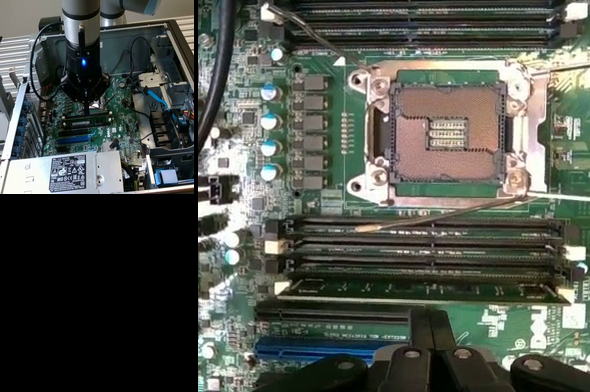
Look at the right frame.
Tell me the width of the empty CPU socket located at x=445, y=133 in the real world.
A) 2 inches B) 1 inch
A) 2 inches
